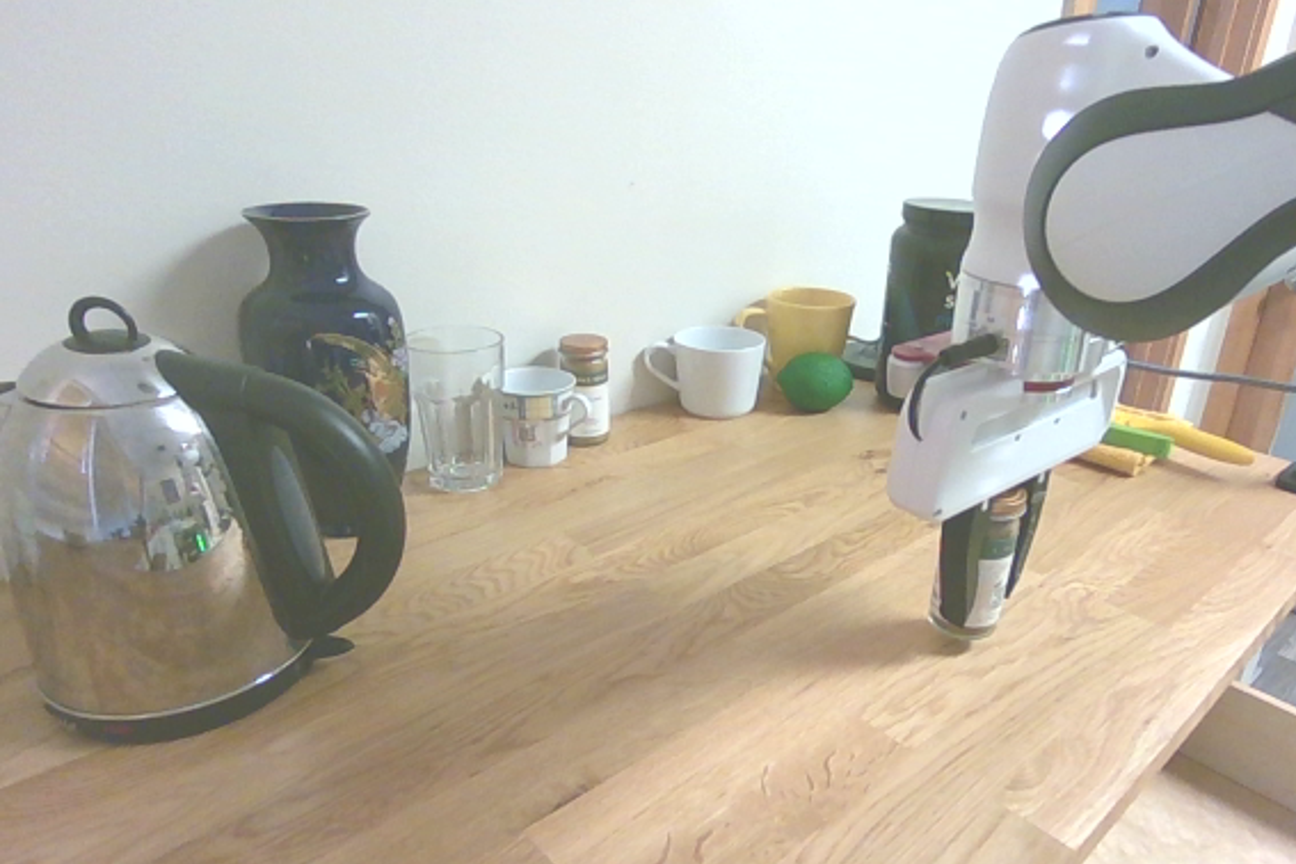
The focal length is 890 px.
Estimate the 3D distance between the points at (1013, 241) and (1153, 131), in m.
0.138
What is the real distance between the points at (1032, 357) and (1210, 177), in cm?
16.9
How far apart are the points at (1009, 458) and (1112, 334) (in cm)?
15.2
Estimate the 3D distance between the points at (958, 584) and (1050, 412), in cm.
12.4
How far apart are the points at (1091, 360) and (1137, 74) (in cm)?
14.7
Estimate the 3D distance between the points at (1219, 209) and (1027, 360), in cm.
16.7
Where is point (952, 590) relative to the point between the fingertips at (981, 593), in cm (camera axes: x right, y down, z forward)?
-2.5, -0.4, -1.9
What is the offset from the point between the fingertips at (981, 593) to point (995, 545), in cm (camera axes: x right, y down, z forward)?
1.1, -3.3, 0.5
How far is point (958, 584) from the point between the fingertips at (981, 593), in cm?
3.6
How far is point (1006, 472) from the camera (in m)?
0.537
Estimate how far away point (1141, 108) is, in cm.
34.7
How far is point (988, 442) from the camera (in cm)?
51.2
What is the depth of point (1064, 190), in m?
0.366
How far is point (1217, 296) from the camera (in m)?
0.352
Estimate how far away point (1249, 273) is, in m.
0.343
